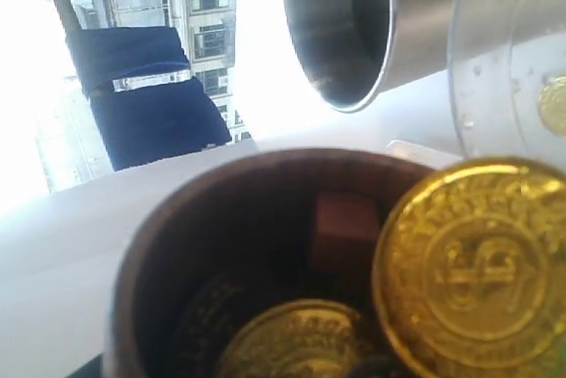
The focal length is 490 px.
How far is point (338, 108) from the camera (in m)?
0.21
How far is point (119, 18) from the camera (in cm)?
203.8
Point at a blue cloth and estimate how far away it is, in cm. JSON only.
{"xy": [148, 124], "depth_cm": 129.2}
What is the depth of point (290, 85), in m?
0.56
